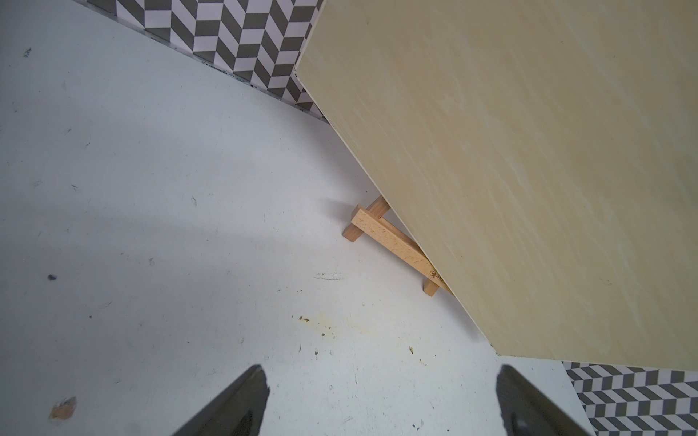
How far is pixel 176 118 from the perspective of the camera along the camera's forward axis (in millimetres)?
288

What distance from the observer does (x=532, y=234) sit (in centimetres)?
22.6

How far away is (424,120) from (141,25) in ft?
1.275

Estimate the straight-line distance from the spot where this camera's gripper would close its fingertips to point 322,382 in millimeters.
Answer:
174

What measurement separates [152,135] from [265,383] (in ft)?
0.950

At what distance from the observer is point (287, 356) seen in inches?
9.08

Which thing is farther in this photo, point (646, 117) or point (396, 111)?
point (396, 111)

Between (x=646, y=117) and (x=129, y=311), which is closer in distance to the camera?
(x=646, y=117)

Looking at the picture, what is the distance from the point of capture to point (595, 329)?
24.2 centimetres

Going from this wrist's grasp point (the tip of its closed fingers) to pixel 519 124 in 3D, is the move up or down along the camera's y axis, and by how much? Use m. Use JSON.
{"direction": "up", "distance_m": 0.125}

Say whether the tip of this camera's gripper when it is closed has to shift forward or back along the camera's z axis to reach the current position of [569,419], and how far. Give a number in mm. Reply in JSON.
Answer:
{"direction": "back", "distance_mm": 31}

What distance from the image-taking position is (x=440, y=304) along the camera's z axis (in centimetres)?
40.3

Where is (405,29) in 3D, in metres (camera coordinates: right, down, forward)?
(0.034, -0.147, 0.193)

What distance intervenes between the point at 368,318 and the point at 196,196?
0.766 feet

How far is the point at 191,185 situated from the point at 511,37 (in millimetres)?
305

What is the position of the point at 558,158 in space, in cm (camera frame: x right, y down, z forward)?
(14.9, -5.0, 18.6)

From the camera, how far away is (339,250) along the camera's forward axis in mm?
329

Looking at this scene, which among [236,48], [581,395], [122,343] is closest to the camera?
[122,343]

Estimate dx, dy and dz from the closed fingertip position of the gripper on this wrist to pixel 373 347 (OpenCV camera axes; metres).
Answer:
(0.013, 0.083, 0.195)

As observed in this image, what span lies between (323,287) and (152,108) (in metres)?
0.271

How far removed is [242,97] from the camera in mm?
378

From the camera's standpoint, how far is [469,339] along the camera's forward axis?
405mm

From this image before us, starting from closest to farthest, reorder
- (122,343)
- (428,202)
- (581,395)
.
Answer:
1. (122,343)
2. (428,202)
3. (581,395)

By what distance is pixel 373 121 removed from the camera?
9.98 inches

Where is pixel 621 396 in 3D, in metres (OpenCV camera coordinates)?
(0.574, 0.349, 0.536)

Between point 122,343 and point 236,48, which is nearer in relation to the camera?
point 122,343

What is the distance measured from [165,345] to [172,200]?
0.413 feet
